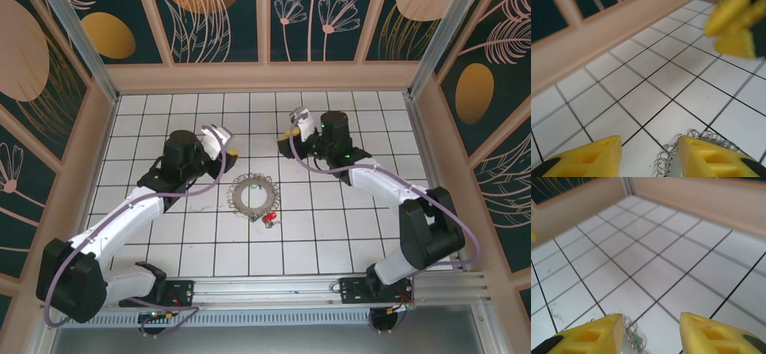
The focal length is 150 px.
In gripper coordinates, the vertical delta from the gripper's pointing axis to the coils at (x=629, y=330) is 166 millimeters down.
Aligning the TCP with the coils at (x=629, y=330) requires a shift to the left.
Looking down the gripper's axis, the fingertips are behind the coils at (x=629, y=330) by 132 millimeters.
